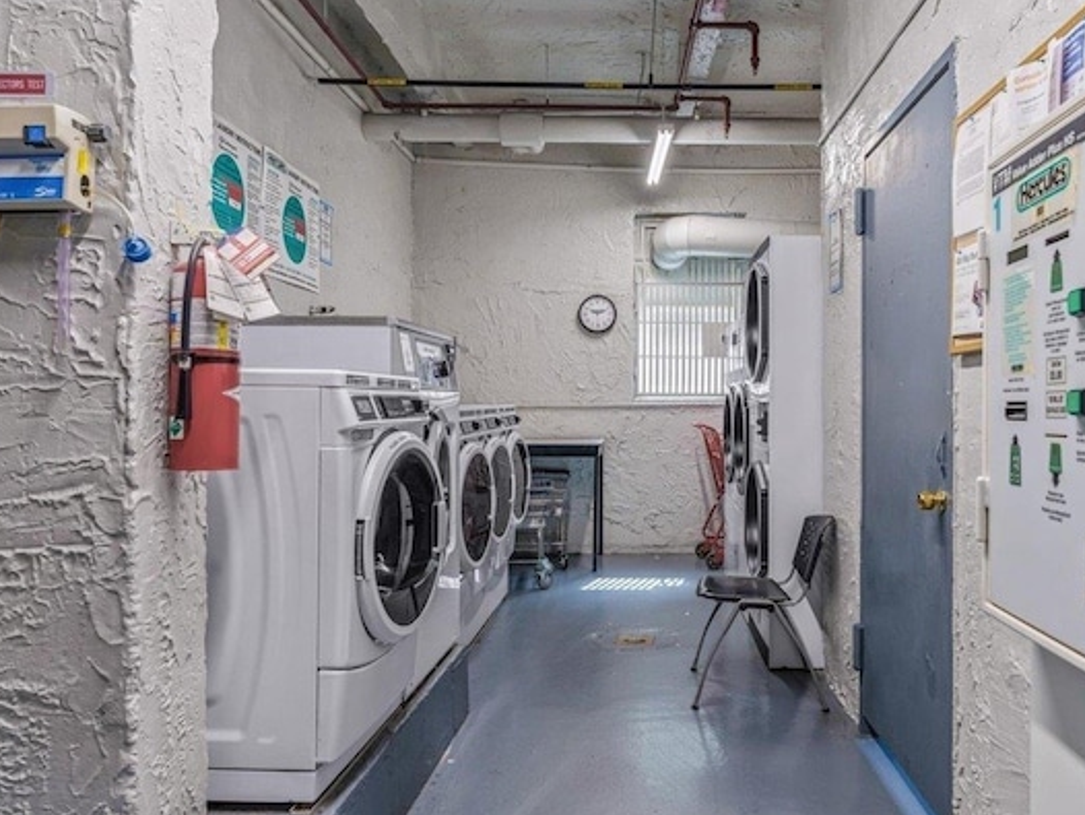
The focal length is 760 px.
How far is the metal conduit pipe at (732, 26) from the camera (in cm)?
361.5
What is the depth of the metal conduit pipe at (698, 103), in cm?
440.4
